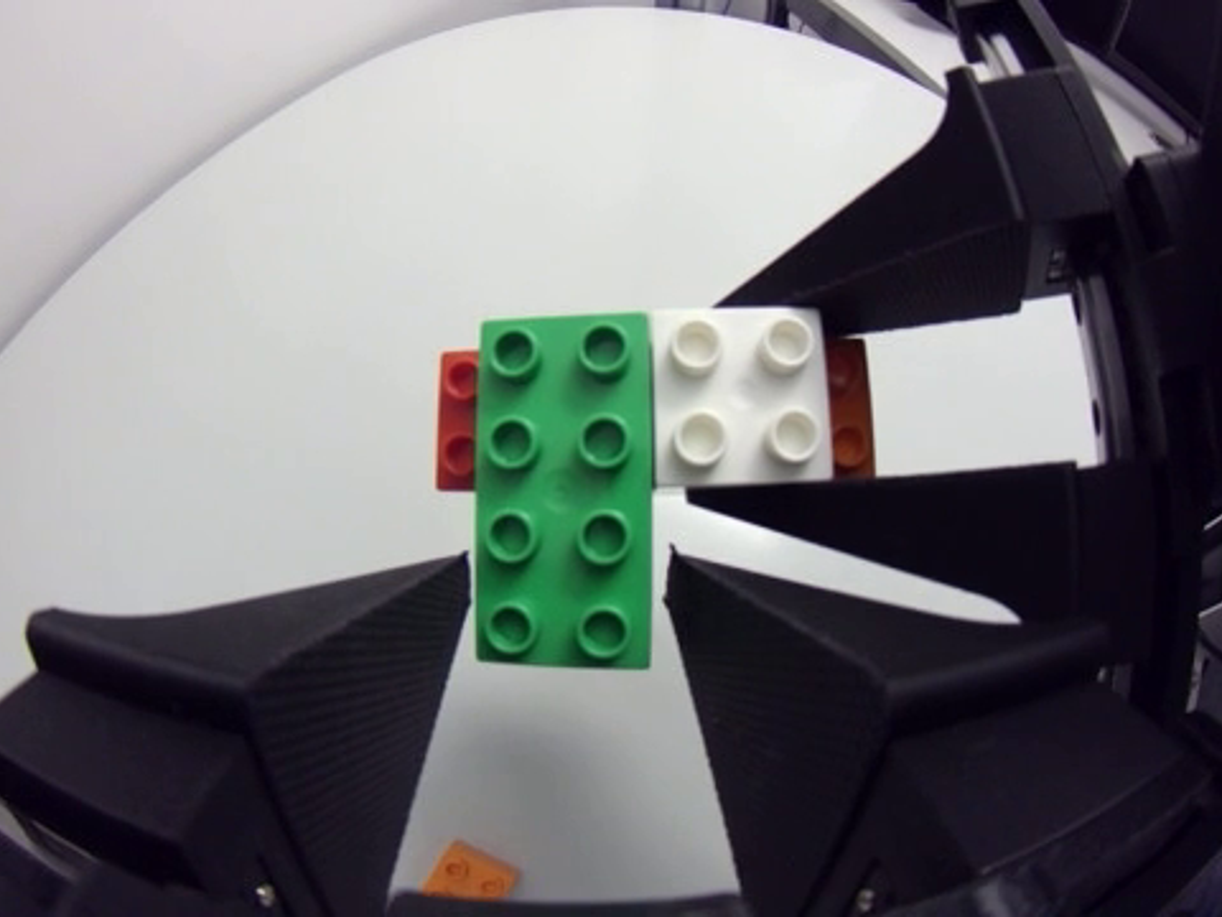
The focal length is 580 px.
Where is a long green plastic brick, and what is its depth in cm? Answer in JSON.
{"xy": [566, 370], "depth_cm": 9.8}
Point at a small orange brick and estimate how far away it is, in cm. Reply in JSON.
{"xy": [469, 874], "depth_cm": 17.8}
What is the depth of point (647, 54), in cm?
55.0
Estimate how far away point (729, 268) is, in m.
0.369
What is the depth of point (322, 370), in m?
0.328
